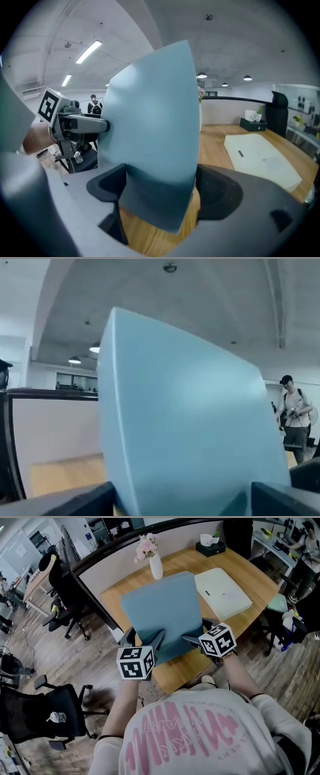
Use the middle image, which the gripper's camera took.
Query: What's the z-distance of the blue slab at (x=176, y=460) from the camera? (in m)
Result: That's 0.063 meters.
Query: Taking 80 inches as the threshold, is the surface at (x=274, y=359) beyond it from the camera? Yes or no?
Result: yes
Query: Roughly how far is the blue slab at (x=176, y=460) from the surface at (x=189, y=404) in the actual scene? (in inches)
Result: Close to 1.3 inches.
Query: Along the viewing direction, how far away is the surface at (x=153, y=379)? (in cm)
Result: The depth is 8.0 centimeters.
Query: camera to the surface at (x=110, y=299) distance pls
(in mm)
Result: Maybe 3543 millimeters.
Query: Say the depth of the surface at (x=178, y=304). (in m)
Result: That's 3.614 meters.
